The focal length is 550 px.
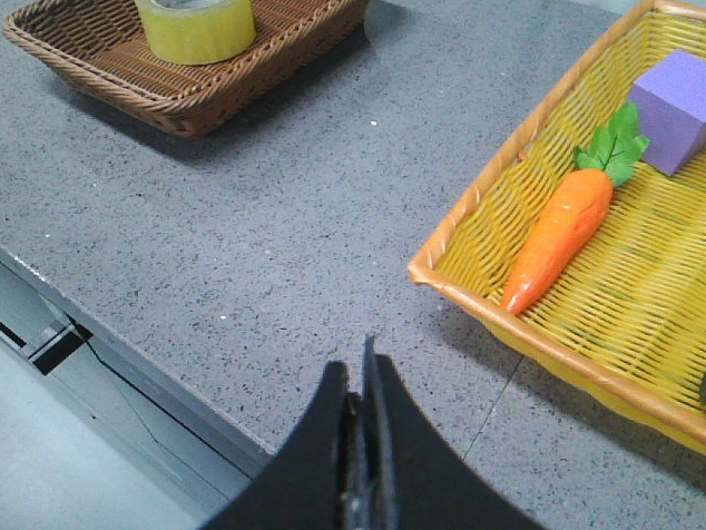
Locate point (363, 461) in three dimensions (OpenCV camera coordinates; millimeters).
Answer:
(2, 35, 99)

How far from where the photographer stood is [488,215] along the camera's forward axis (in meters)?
0.36

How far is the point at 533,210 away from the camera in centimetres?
40.0

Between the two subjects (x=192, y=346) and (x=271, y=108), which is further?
(x=271, y=108)

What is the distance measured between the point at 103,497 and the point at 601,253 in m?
1.02

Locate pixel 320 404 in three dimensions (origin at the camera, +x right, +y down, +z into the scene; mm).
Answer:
(-6, 23, 93)

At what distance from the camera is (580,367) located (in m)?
0.27

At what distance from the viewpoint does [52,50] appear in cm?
46.4

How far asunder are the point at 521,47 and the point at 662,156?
0.750ft

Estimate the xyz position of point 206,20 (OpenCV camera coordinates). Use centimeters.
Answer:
(-13.7, -22.9, 51.0)

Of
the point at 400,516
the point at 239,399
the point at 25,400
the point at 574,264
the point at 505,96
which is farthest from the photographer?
the point at 25,400

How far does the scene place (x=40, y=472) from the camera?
1079mm

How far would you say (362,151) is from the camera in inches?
18.97

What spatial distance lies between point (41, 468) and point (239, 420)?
0.98 metres

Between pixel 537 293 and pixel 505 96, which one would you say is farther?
pixel 505 96

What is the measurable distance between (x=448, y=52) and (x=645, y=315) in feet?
1.17

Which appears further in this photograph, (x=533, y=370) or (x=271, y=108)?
(x=271, y=108)

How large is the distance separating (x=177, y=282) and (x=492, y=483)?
0.24m

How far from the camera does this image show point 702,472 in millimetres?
305

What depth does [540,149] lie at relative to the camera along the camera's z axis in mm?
411

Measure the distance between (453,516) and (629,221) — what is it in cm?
40.7

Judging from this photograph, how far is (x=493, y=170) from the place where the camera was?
1.205ft

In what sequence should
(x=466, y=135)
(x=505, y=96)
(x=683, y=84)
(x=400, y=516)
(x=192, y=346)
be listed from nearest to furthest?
(x=400, y=516), (x=192, y=346), (x=683, y=84), (x=466, y=135), (x=505, y=96)
